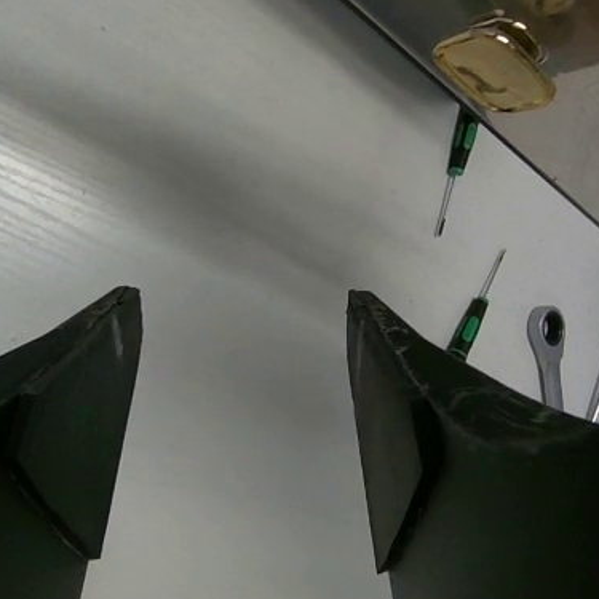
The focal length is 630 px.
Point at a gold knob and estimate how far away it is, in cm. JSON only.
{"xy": [497, 64], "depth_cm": 18.9}
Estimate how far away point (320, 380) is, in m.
0.39
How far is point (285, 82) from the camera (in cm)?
38.5
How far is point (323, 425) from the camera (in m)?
0.39
